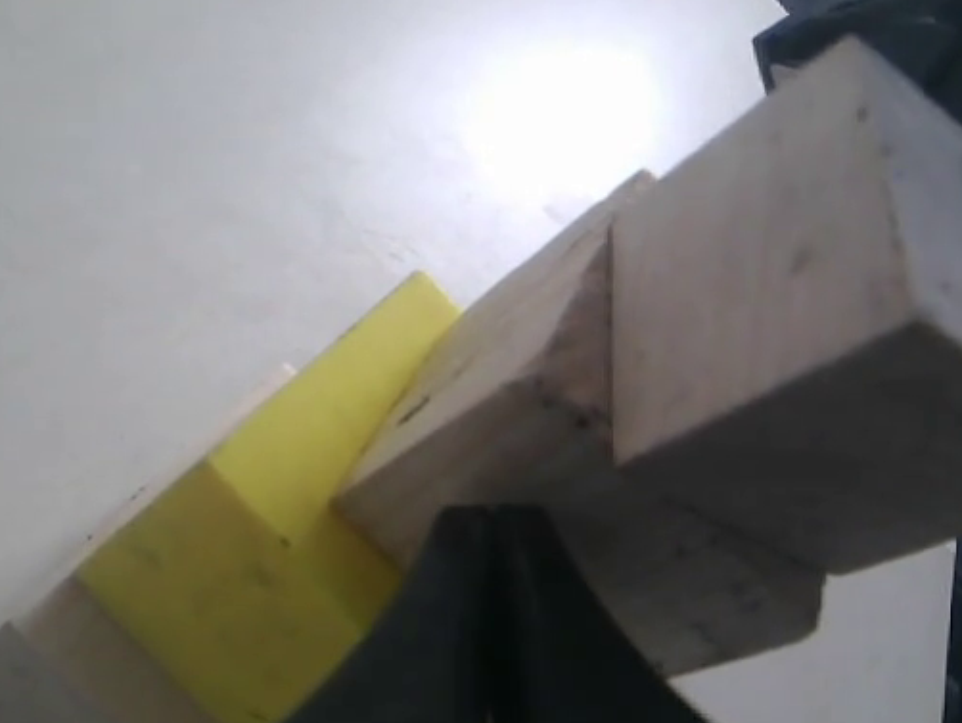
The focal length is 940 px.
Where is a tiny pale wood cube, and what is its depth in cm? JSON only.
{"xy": [863, 376], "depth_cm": 8.0}
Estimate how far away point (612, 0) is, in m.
0.602
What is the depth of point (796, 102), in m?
0.105
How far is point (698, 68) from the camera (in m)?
0.639
